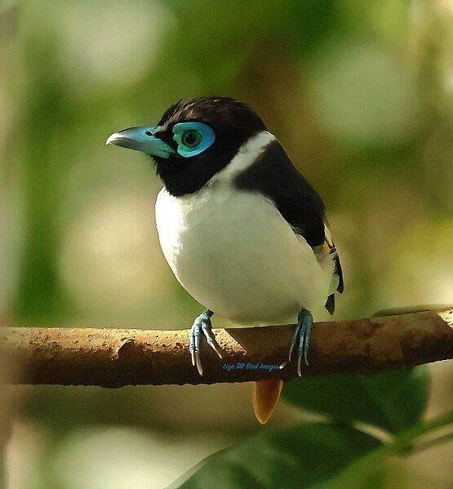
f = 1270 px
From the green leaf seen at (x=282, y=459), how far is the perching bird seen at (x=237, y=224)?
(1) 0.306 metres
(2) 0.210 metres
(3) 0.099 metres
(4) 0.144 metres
3
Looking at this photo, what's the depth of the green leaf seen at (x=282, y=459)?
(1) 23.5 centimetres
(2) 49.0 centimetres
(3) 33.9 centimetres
2
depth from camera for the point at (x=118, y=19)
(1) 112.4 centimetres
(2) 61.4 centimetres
2
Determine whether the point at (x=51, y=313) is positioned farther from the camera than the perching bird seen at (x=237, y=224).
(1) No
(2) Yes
2
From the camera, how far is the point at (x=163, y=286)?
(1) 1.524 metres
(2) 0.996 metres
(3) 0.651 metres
3
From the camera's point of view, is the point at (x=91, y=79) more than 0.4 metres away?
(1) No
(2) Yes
2
